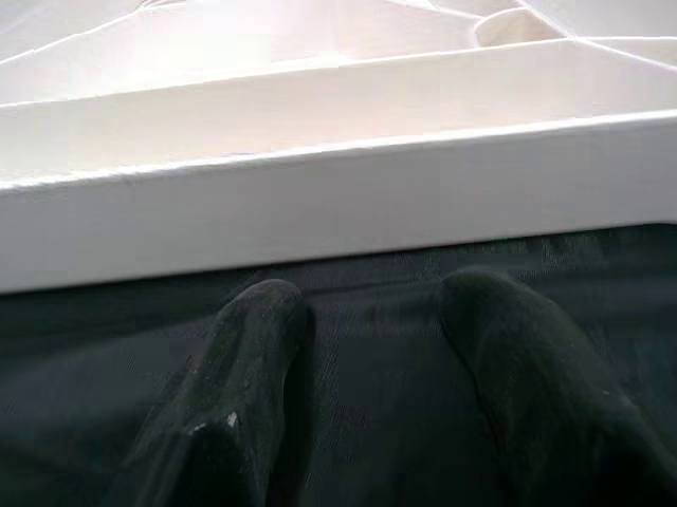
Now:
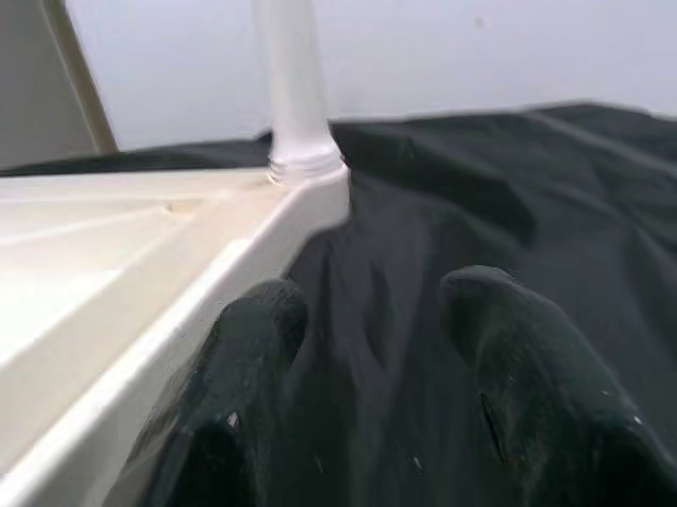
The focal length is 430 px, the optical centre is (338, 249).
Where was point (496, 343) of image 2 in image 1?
on the gripper
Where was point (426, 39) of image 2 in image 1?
out of view
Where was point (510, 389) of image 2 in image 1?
on the gripper
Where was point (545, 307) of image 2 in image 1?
on the gripper
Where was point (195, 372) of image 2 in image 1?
on the gripper
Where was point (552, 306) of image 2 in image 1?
on the gripper
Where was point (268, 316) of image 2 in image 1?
on the gripper
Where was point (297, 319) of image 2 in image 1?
on the gripper
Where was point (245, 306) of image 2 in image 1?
on the gripper
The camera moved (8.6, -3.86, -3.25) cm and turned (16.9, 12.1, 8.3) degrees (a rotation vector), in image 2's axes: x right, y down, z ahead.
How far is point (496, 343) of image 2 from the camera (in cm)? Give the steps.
In image 1: it moves with the camera, so can't triangulate
Depth by eye: about 7.4 cm
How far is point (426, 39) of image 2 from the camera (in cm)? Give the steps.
In image 1: out of view, so can't triangulate
Depth by eye: about 55.6 cm
